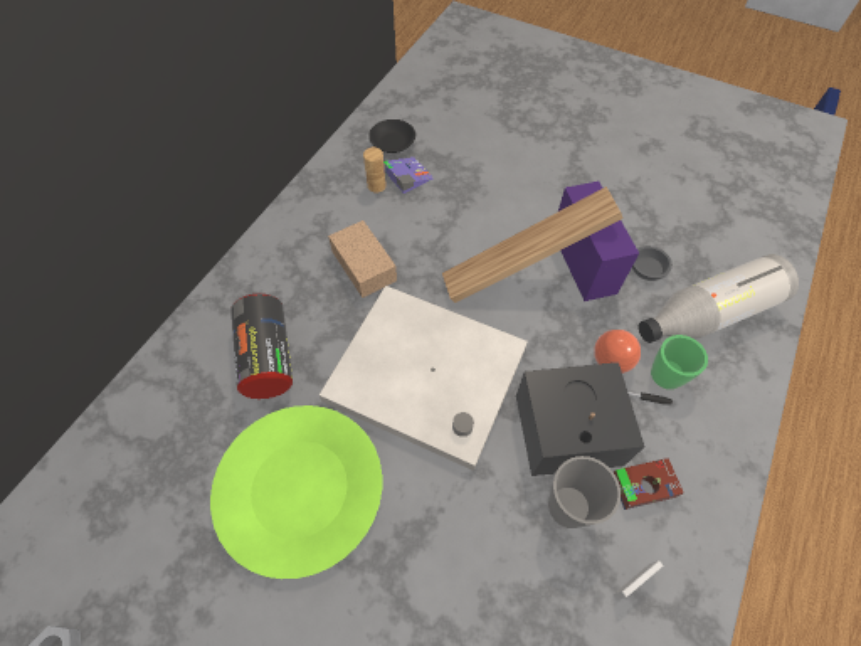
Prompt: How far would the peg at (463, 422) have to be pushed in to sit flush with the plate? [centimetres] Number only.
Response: 1.6

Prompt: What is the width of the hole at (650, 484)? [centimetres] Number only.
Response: 2.1

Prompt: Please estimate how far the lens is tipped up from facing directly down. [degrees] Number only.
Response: 30

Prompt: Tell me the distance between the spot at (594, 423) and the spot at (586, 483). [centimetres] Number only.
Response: 7.1

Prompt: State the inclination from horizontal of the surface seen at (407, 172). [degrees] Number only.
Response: 19

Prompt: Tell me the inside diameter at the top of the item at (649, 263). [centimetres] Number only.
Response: 4.8

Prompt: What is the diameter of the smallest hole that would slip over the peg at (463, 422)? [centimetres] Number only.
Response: 2.5

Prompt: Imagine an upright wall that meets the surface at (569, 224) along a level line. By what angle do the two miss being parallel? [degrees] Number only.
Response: 62

